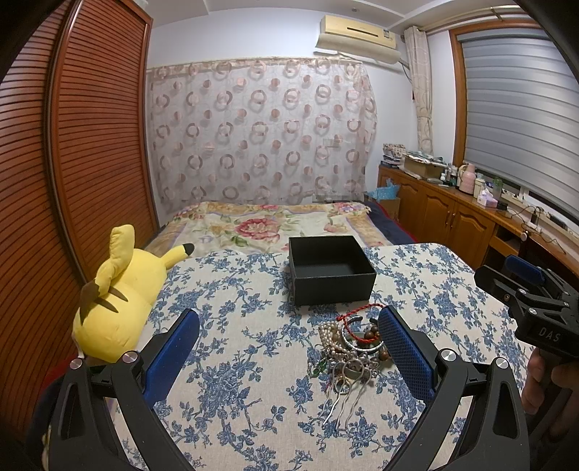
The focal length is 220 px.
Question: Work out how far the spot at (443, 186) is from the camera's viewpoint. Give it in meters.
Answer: The spot at (443, 186) sits about 1.470 meters away.

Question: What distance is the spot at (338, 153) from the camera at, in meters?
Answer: Depth: 2.108 meters.

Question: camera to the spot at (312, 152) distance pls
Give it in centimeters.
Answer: Somewhere near 209.4 centimeters.

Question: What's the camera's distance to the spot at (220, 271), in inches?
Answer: I'd say 16.8 inches.

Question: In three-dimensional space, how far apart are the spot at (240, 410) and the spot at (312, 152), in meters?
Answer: They're about 2.225 meters apart.

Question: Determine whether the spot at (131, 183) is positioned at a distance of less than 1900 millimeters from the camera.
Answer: yes

